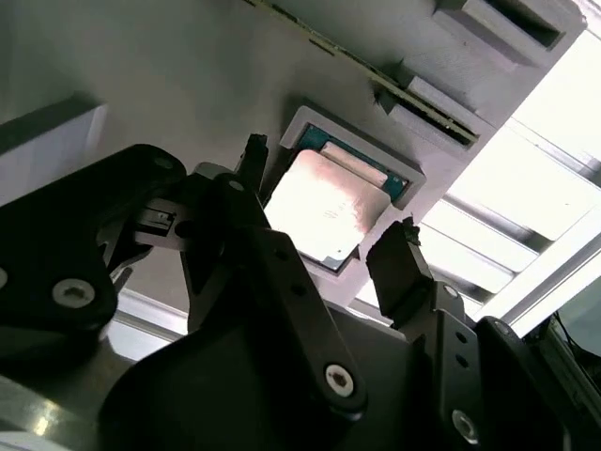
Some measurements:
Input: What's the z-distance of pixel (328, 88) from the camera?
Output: approx. 14.3 cm
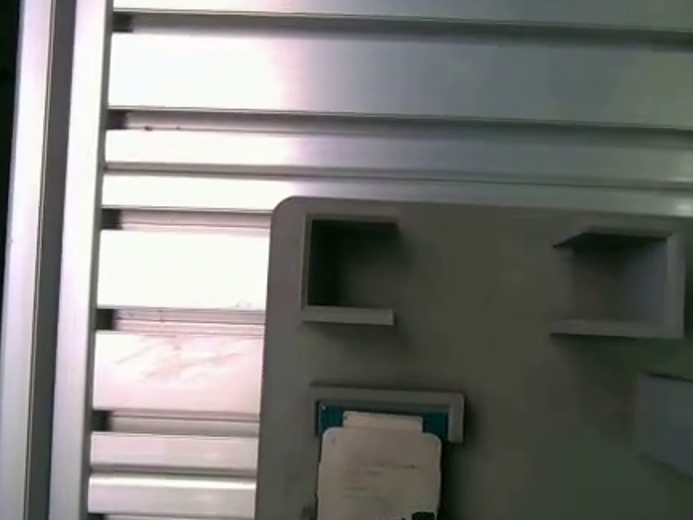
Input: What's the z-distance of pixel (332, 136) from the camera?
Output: approx. 25.6 cm
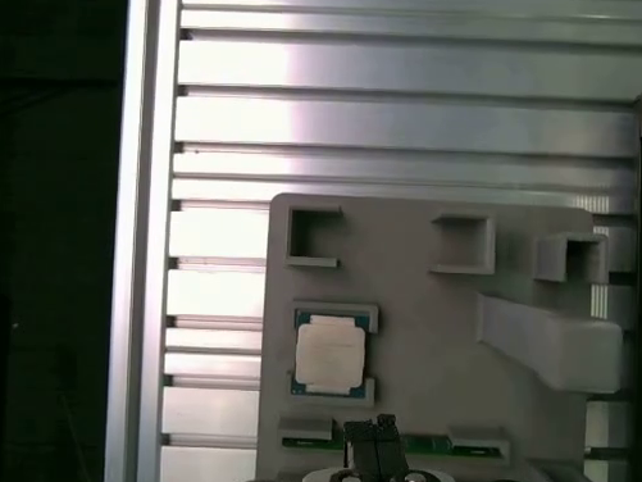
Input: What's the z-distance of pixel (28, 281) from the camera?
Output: approx. 119.1 cm
